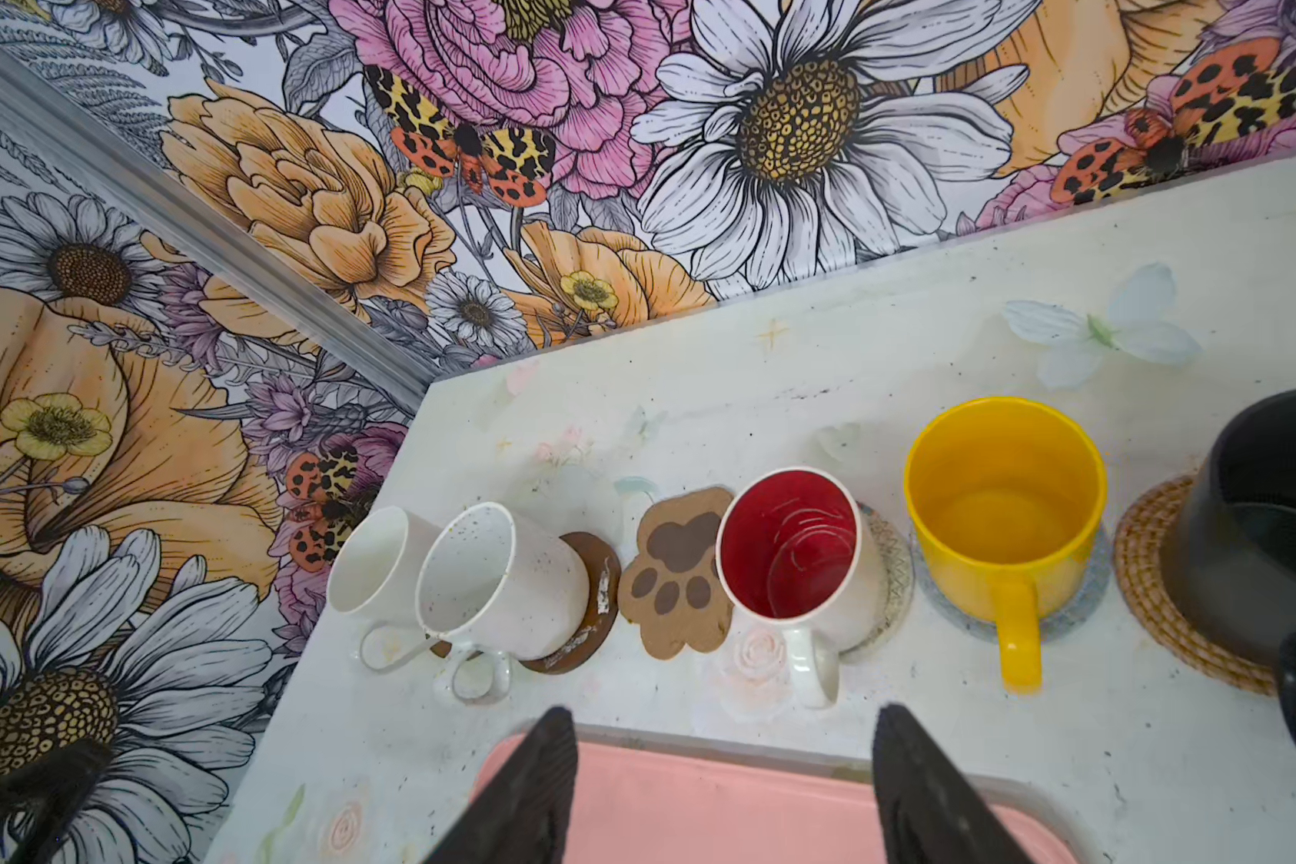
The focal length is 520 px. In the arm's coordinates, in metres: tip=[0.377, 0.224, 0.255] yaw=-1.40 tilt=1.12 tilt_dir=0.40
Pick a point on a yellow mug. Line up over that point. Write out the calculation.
Yellow mug: pixel (1007, 471)
Going straight down, the gripper lands at: (913, 789)
Error right in the picture ~ 0.088 m
Error up in the picture ~ 0.139 m
Picture right, in the arm's axes = (cos(yaw), sin(yaw)) = (cos(-1.40), sin(-1.40)) = (0.170, -0.985)
Picture up, in the arm's axes = (-sin(yaw), cos(yaw)) = (0.985, 0.170)
Move = error right * picture right + error up * picture up = 0.088 * (0.170, -0.985) + 0.139 * (0.985, 0.170) = (0.152, -0.063) m
Goal = tip + move = (0.377, 0.224) + (0.152, -0.063) = (0.529, 0.161) m
Length of the move = sqrt(0.152**2 + (-0.063)**2) = 0.165 m
Lined up before moving (within 0.02 m)? 0.165 >= 0.02, so no
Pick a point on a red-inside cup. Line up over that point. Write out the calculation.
Red-inside cup: pixel (786, 544)
Going straight down, the gripper lands at: (913, 789)
Error right in the picture ~ -0.053 m
Error up in the picture ~ 0.134 m
Picture right, in the arm's axes = (cos(yaw), sin(yaw)) = (cos(-1.40), sin(-1.40)) = (0.170, -0.985)
Picture up, in the arm's axes = (-sin(yaw), cos(yaw)) = (0.985, 0.170)
Move = error right * picture right + error up * picture up = -0.053 * (0.170, -0.985) + 0.134 * (0.985, 0.170) = (0.123, 0.075) m
Goal = tip + move = (0.377, 0.224) + (0.123, 0.075) = (0.500, 0.299) m
Length of the move = sqrt(0.123**2 + 0.075**2) = 0.144 m
Lined up before moving (within 0.02 m)? 0.144 >= 0.02, so no
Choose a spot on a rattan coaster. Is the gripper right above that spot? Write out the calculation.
Rattan coaster: pixel (1150, 516)
Going straight down, the gripper lands at: (913, 789)
Error right in the picture ~ 0.153 m
Error up in the picture ~ 0.117 m
Picture right, in the arm's axes = (cos(yaw), sin(yaw)) = (cos(-1.40), sin(-1.40)) = (0.170, -0.985)
Picture up, in the arm's axes = (-sin(yaw), cos(yaw)) = (0.985, 0.170)
Move = error right * picture right + error up * picture up = 0.153 * (0.170, -0.985) + 0.117 * (0.985, 0.170) = (0.141, -0.131) m
Goal = tip + move = (0.377, 0.224) + (0.141, -0.131) = (0.518, 0.093) m
Length of the move = sqrt(0.141**2 + (-0.131)**2) = 0.192 m
Lined up (within 0.02 m)? 0.192 >= 0.02, so no
